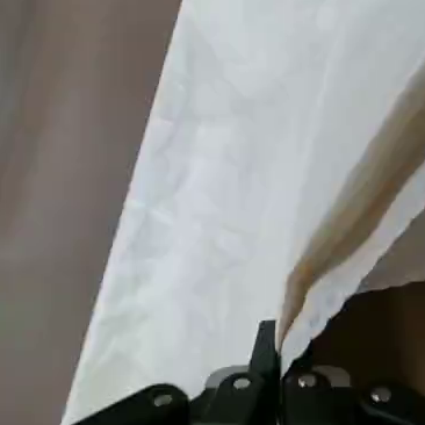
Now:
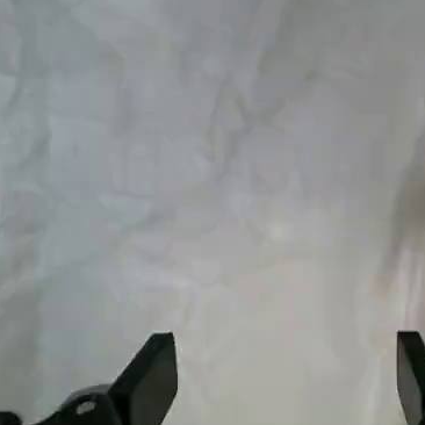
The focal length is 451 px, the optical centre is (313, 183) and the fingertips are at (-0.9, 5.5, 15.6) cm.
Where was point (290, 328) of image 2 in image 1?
out of view
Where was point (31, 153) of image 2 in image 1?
[173, 187]
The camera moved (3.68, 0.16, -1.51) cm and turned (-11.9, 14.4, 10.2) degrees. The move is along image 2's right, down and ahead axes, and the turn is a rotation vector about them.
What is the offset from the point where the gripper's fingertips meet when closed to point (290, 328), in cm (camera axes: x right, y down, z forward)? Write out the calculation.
In image 1: out of view, so can't triangulate
Estimated depth ≈ 24.4 cm
Right of the camera = (x − centre x) × depth ÷ focal length = (290 − 313) × 24.4 ÷ 451 = -1.2 cm
Down from the camera = (y − centre y) × depth ÷ focal length = (328 − 183) × 24.4 ÷ 451 = 7.8 cm
Offset = (right, down, depth) − fingertips = (-1.2, 7.8, 24.4) − (-0.9, 5.5, 15.6) = (-0.3, 2.3, 8.8) cm
Between the fingers? no
